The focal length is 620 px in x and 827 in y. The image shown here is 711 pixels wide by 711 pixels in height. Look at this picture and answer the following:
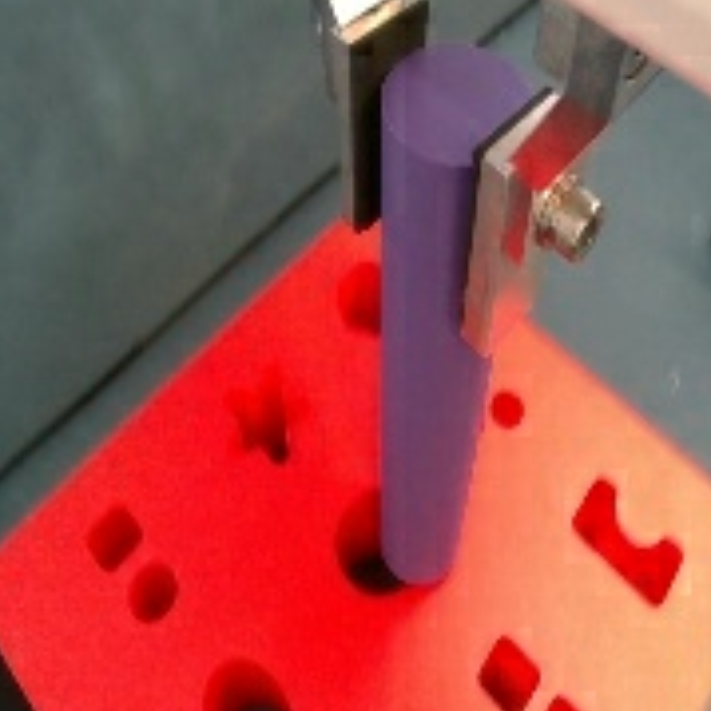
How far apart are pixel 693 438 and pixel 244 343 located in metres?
0.242

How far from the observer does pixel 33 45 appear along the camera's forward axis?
32.1 centimetres

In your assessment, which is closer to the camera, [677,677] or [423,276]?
[423,276]

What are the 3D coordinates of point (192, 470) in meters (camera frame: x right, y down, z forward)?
(-0.068, 0.036, 0.263)

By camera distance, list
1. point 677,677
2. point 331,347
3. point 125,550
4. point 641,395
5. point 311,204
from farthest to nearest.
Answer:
point 311,204 > point 641,395 > point 331,347 > point 125,550 > point 677,677

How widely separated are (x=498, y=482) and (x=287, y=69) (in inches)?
9.63

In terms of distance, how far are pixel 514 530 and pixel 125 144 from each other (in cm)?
25.3

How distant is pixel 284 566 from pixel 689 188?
0.349 meters

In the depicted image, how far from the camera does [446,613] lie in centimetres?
23.5

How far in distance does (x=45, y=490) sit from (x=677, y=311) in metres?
0.362

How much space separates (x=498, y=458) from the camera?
0.871ft

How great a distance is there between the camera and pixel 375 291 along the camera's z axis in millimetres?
327

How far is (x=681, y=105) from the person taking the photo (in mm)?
466

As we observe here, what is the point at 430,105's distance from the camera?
13.0 centimetres

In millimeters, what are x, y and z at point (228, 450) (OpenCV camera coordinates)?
(-54, 31, 269)

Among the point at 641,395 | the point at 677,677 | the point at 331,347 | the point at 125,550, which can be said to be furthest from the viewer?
the point at 641,395

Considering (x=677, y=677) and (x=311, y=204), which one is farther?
(x=311, y=204)

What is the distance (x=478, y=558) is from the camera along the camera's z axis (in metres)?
0.245

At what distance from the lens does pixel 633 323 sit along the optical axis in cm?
36.5

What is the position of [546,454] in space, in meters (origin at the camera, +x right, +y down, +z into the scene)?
(0.083, 0.033, 0.266)

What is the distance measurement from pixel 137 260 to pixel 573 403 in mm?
237

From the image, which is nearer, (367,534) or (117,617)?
(117,617)

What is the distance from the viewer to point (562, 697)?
0.722 feet
